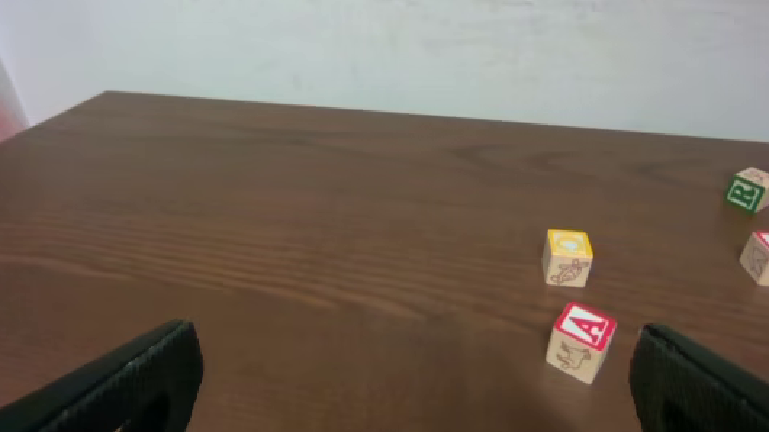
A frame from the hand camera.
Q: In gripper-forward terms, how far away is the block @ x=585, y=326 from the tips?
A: 5.6 in.
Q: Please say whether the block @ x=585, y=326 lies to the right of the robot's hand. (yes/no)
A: Yes.
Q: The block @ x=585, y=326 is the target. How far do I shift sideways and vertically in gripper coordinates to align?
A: Right: 4.1 in and down: 5.1 in.
